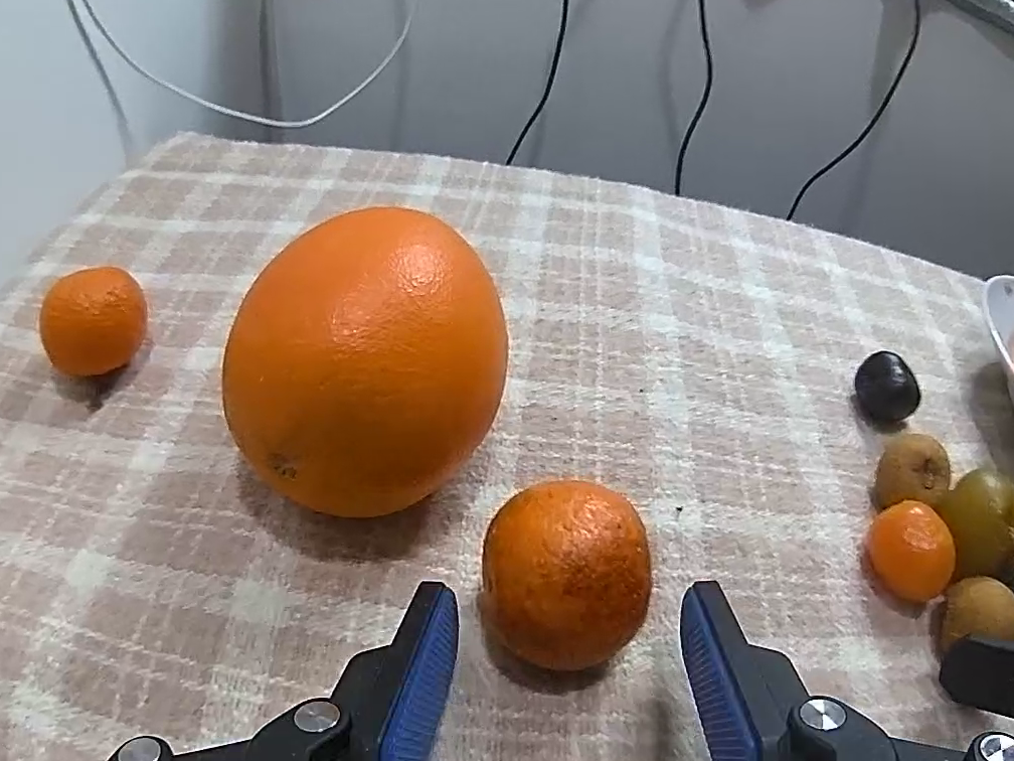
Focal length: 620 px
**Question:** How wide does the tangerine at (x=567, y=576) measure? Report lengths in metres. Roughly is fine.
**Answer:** 0.03

